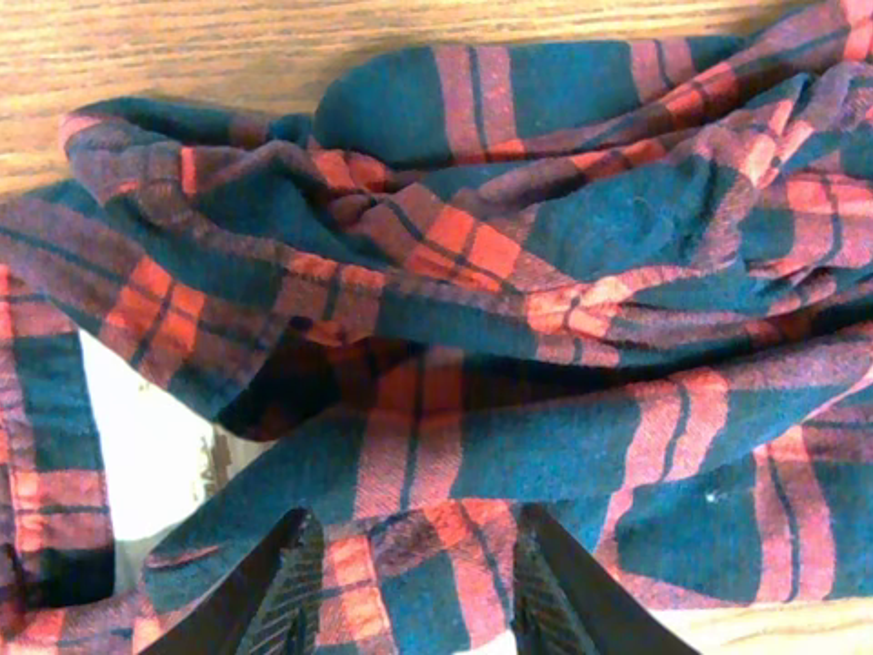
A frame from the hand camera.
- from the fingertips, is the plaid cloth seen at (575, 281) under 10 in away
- Yes.
